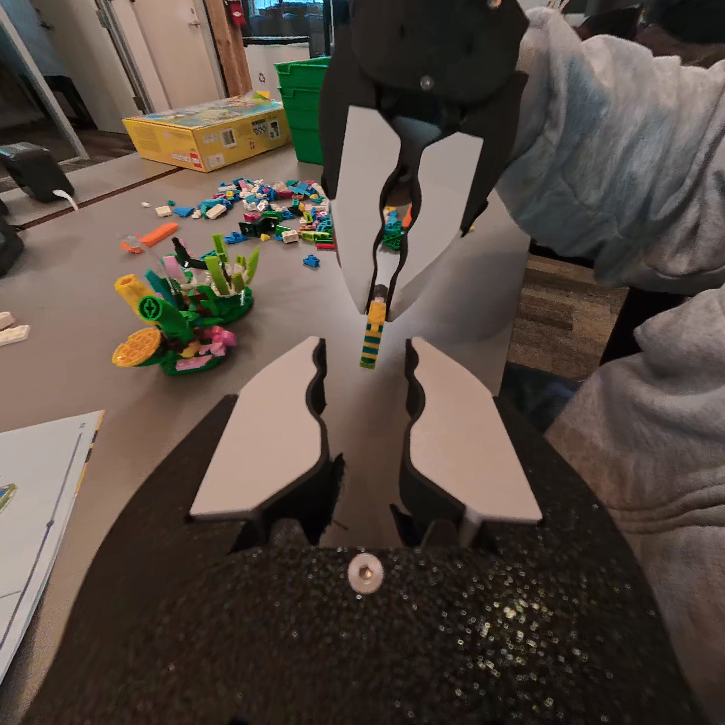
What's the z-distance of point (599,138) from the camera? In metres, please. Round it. around 0.19 metres
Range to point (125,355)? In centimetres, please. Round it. around 19 centimetres
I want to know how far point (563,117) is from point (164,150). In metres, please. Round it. around 0.64 metres
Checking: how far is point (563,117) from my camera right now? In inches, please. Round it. around 7 inches
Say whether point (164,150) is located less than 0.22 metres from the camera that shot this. no
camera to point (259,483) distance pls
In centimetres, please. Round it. around 7 centimetres
